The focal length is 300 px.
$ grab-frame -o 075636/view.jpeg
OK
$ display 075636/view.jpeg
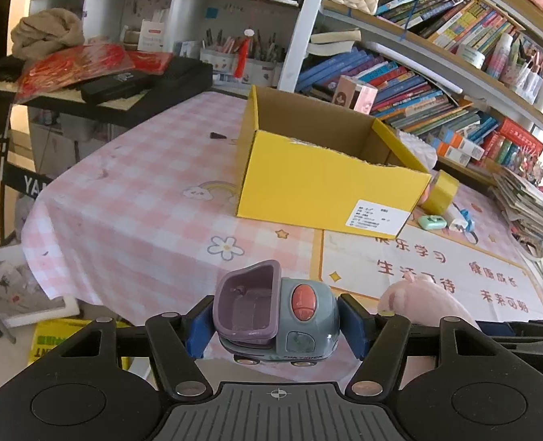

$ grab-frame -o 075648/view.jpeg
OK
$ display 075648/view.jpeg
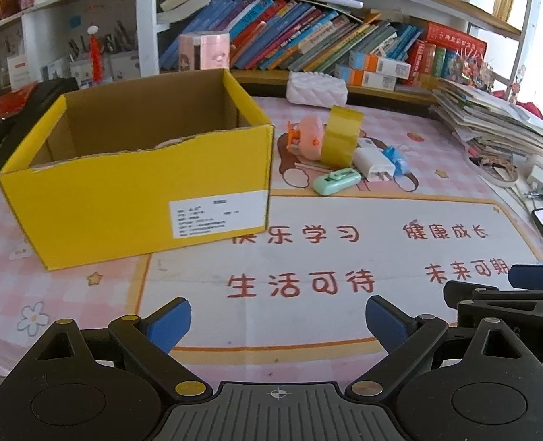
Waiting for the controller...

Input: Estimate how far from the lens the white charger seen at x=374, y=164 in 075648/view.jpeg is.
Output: The distance from the camera to the white charger seen at x=374, y=164 in 075648/view.jpeg comes out to 15.1 in.
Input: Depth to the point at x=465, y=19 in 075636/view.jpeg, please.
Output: The distance between the lens and the point at x=465, y=19 in 075636/view.jpeg is 22.6 in.
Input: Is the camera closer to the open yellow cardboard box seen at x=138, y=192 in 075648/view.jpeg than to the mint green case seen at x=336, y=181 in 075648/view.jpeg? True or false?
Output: True
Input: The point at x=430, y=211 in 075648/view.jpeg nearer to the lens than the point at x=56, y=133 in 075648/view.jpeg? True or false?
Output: False
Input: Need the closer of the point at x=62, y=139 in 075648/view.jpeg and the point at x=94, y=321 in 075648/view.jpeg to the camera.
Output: Between the point at x=62, y=139 in 075648/view.jpeg and the point at x=94, y=321 in 075648/view.jpeg, the lens is nearest to the point at x=94, y=321 in 075648/view.jpeg.
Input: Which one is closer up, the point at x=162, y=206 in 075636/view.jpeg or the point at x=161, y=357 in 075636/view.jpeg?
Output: For the point at x=162, y=206 in 075636/view.jpeg versus the point at x=161, y=357 in 075636/view.jpeg, closer to the camera is the point at x=161, y=357 in 075636/view.jpeg.
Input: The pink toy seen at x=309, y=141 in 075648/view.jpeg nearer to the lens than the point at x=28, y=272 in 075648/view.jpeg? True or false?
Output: False
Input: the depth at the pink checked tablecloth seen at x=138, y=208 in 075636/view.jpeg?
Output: Seen from the camera, the pink checked tablecloth seen at x=138, y=208 in 075636/view.jpeg lies at a depth of 13.5 in.
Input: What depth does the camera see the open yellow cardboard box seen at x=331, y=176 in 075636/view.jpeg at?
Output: Relative to the camera, the open yellow cardboard box seen at x=331, y=176 in 075636/view.jpeg sits at a depth of 13.6 in.
